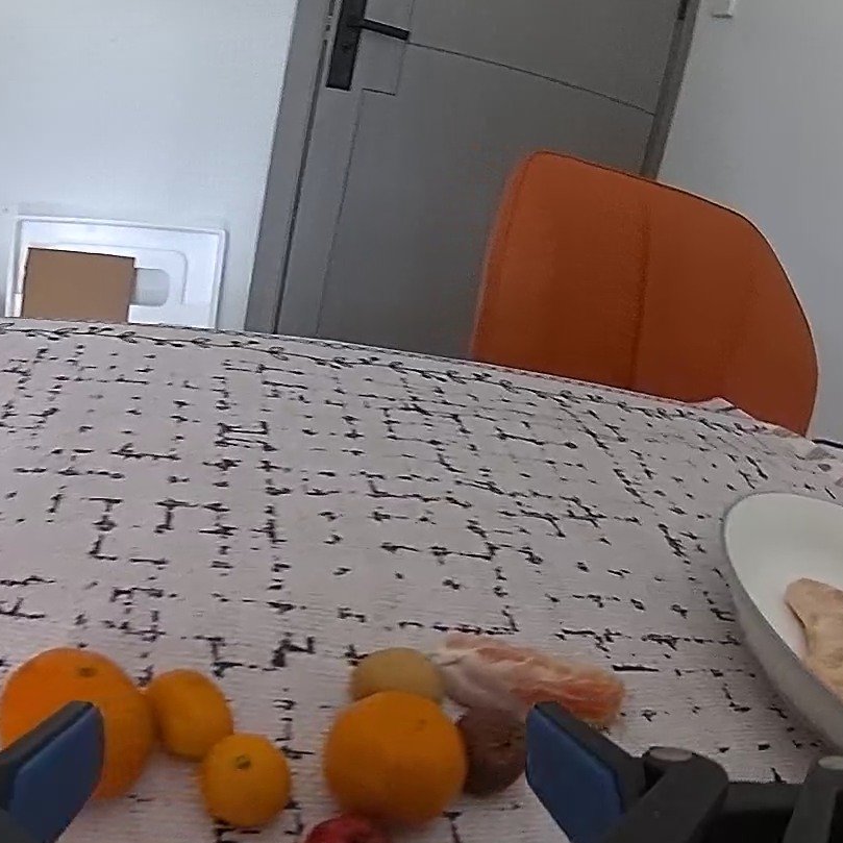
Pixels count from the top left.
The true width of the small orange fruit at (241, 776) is 2 centimeters.
